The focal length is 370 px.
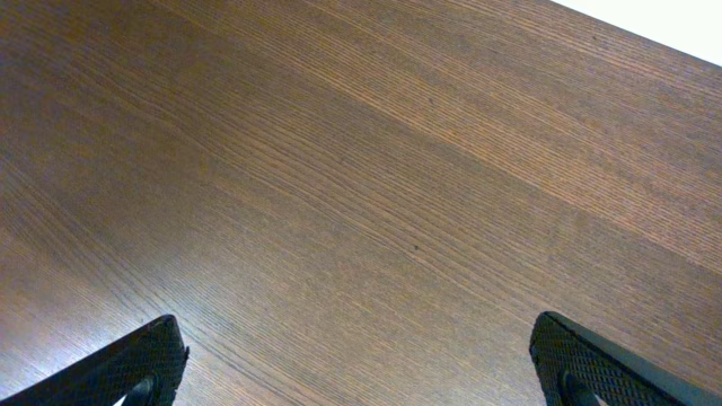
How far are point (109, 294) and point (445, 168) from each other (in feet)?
1.118

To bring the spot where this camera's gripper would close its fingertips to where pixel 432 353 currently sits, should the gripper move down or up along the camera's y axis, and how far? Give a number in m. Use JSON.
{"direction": "down", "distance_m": 0.093}

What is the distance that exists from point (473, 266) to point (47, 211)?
42.0cm

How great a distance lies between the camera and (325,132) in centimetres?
33.3

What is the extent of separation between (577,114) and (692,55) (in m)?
0.099

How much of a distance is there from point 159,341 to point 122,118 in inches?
14.14

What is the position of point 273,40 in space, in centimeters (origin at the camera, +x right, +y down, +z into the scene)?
(-8.4, -15.6, 34.6)

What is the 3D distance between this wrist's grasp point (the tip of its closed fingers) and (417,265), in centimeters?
22.6

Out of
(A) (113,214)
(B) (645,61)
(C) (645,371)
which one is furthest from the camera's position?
(A) (113,214)

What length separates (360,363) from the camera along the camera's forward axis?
0.317 m

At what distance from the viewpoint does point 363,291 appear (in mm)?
320

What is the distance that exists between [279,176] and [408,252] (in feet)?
0.445

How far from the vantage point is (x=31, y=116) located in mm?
378

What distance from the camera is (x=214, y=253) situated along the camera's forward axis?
1.119ft

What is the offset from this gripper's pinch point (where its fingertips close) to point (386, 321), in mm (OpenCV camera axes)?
(22, 68, 220)

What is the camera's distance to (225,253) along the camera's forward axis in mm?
340

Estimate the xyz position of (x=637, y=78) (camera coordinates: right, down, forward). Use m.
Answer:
(0.227, -0.103, 0.298)

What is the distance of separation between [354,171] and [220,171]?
0.421 ft

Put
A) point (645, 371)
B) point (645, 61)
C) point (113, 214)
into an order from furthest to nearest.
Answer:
point (113, 214)
point (645, 61)
point (645, 371)

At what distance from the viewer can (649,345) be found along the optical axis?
0.286 metres

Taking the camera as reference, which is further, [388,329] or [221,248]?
[221,248]

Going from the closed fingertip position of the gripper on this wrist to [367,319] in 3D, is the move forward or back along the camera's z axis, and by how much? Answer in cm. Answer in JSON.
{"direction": "forward", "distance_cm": 22.3}

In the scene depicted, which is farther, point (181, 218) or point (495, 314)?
point (181, 218)

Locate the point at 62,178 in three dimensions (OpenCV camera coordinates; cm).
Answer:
(-30.5, -2.6, 36.8)

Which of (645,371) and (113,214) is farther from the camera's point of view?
(113,214)

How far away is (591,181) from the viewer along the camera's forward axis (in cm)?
29.9

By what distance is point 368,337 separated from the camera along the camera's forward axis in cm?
31.7
